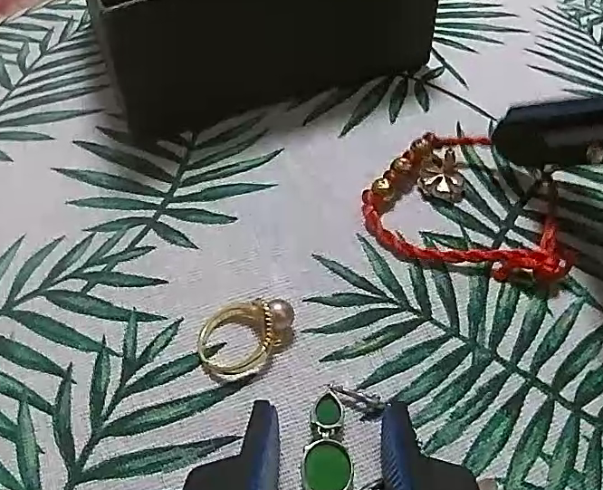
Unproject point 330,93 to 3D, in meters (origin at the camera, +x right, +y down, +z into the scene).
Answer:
(0.011, -0.060, 0.215)

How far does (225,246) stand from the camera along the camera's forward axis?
166mm

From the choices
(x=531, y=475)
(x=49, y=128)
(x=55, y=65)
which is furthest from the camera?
(x=55, y=65)

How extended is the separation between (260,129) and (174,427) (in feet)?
0.371

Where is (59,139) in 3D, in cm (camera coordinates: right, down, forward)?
(-9.6, -4.3, 20.4)

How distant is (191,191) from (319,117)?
57mm

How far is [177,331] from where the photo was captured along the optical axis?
0.484 ft

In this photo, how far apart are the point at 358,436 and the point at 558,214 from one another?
0.338 feet

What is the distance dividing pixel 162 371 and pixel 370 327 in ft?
0.185

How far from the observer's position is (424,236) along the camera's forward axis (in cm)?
16.7

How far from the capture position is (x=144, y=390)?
0.136 metres

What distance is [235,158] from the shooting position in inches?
7.53

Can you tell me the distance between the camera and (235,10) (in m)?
0.171

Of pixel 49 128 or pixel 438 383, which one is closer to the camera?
pixel 438 383

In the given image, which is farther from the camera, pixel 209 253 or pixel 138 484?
pixel 209 253

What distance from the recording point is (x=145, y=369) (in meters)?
0.140

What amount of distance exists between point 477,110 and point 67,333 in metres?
0.169

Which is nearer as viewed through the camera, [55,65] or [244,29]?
[244,29]

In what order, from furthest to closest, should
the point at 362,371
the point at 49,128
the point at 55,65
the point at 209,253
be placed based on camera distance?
the point at 55,65
the point at 49,128
the point at 209,253
the point at 362,371

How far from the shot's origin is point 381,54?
213mm

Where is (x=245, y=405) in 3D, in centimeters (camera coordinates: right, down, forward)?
(-1.4, 3.9, 13.3)

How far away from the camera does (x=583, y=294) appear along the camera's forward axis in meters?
0.152

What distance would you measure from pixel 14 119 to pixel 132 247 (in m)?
0.104
